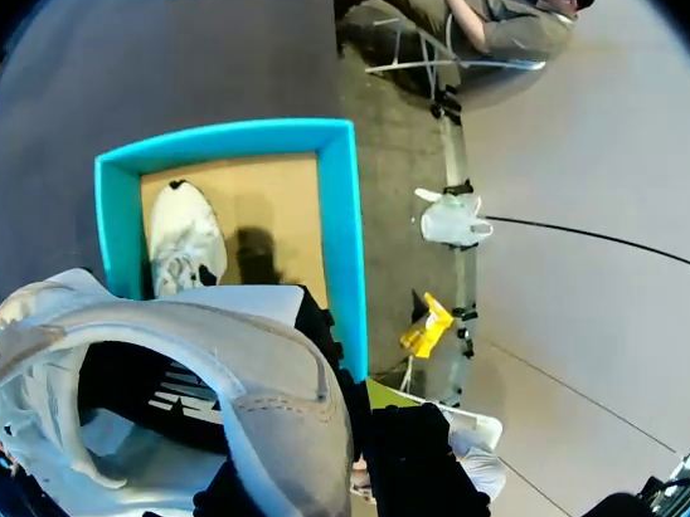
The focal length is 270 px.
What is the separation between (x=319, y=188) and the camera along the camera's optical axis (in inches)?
16.16

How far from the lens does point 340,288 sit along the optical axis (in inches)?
15.01

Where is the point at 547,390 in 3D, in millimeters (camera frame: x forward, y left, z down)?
(1047, -1170, 721)

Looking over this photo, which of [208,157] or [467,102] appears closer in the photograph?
[208,157]

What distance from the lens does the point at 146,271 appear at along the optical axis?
12.88 inches

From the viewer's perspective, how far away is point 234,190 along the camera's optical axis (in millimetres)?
367

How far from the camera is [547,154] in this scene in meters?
0.882

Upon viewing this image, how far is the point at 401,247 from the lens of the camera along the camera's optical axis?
141.8 cm

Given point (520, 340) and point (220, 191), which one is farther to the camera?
point (520, 340)

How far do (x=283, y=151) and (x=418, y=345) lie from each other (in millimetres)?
1322

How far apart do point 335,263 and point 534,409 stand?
65.70 inches

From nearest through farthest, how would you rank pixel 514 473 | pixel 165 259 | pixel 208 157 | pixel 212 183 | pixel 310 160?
1. pixel 165 259
2. pixel 208 157
3. pixel 212 183
4. pixel 310 160
5. pixel 514 473

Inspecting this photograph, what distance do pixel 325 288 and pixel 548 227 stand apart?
1147mm

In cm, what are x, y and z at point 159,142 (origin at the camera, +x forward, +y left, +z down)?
(20.7, 19.0, -12.6)

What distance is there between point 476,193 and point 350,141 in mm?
1376

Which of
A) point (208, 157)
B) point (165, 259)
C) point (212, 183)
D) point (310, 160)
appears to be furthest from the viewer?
point (310, 160)

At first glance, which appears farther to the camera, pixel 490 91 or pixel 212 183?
pixel 490 91

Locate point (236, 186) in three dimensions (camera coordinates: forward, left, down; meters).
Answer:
(0.366, 0.163, -0.111)

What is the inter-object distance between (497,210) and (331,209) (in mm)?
1256

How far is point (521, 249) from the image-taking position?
1.169 m

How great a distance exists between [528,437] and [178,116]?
218.4cm

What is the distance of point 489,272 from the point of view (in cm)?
144.8

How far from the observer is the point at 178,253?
0.898 ft
